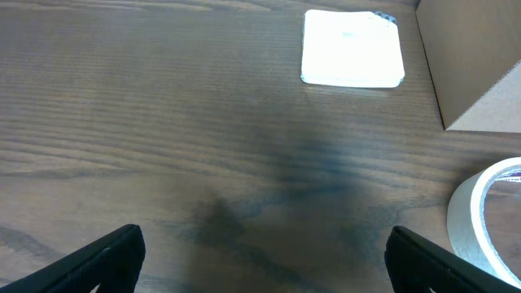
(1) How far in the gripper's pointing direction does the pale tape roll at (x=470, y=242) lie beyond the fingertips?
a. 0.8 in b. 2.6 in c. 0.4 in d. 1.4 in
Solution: d. 1.4 in
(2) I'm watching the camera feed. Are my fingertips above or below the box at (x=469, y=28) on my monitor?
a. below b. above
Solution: a. below
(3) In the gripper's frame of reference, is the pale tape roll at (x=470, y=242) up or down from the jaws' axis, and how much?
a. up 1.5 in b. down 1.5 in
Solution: b. down 1.5 in
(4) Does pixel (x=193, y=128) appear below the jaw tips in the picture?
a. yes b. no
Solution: b. no
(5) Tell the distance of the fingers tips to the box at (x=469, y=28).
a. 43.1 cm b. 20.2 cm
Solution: b. 20.2 cm
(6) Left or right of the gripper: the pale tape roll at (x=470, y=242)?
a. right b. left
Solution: a. right
